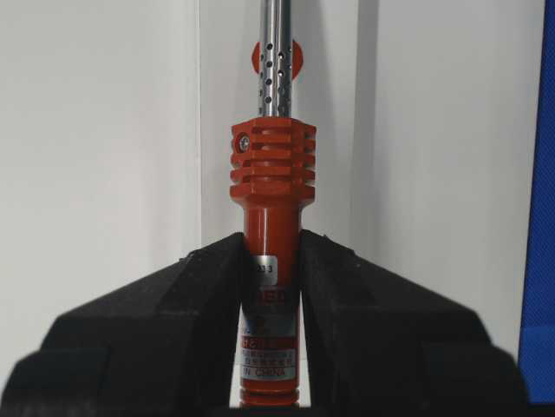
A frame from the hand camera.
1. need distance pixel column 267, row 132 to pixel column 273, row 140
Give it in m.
Around 0.004 meters.
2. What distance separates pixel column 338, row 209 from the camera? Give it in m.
Around 0.216 meters.
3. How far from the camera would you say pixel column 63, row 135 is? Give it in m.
Around 0.208 meters.
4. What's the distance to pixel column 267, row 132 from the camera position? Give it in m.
Around 0.151 meters.
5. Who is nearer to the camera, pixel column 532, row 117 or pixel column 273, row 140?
Pixel column 273, row 140.
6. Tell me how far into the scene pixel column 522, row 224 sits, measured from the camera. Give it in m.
Around 0.242 meters.
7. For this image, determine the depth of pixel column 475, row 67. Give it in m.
Around 0.227 meters.
